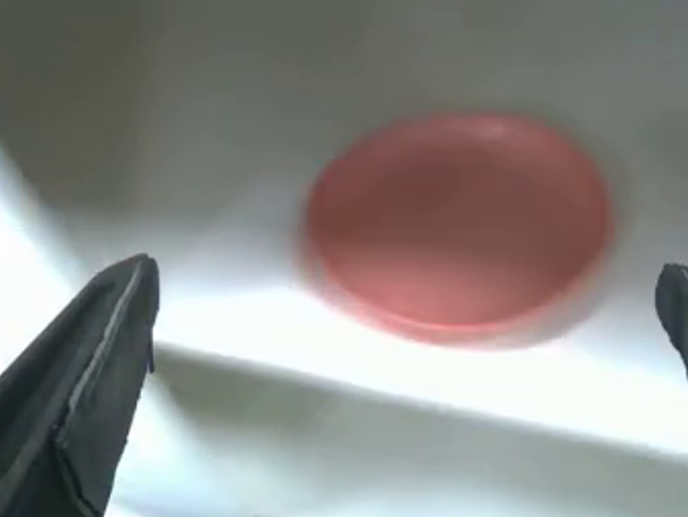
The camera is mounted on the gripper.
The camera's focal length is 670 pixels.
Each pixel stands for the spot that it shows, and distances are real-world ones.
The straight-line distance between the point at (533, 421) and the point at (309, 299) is 14 centimetres.
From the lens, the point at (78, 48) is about 63 centimetres away.
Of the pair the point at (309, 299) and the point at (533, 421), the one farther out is the point at (309, 299).
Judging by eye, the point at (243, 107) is 53 centimetres from the camera.
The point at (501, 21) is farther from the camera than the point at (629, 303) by 22 centimetres.
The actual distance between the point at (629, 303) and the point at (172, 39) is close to 47 centimetres.
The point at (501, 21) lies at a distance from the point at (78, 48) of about 38 centimetres.
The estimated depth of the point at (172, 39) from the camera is 62 centimetres.
